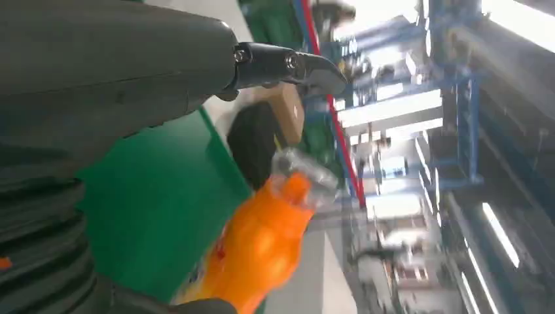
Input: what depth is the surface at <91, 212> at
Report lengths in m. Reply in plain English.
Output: Estimated at 0.40 m.
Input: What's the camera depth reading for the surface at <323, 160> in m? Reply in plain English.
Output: 3.20 m.
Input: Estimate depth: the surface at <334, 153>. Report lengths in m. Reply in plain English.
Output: I'd say 3.15 m.
